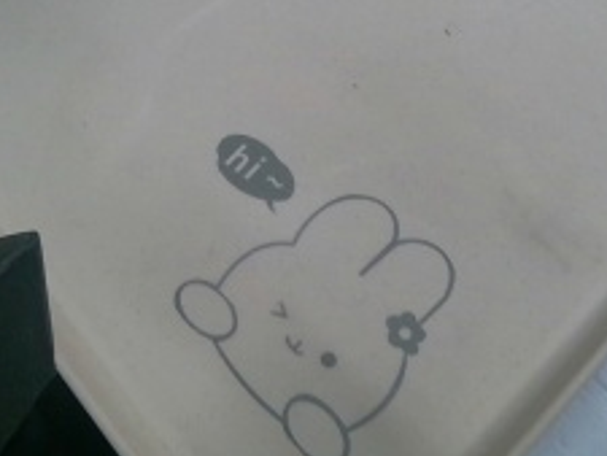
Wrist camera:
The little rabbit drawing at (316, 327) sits 17.4 cm from the camera.
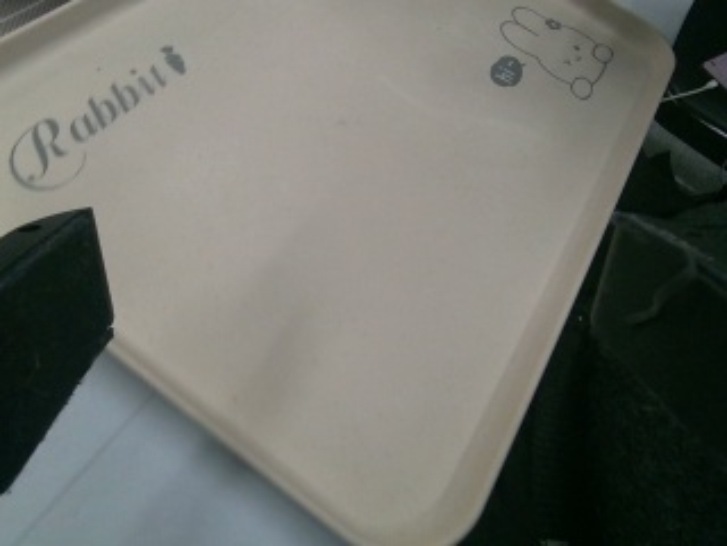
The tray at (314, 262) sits 20.6 cm from the camera.
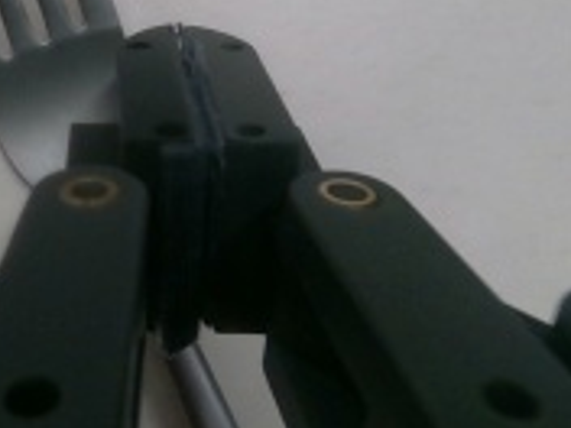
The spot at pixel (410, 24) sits 12.3 cm from the camera.
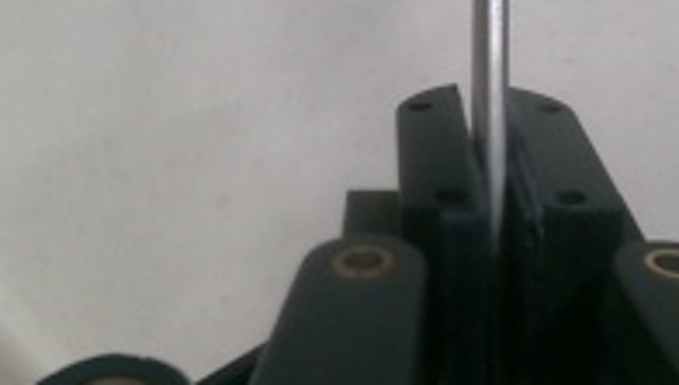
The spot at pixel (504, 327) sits 9.1 cm from the camera.
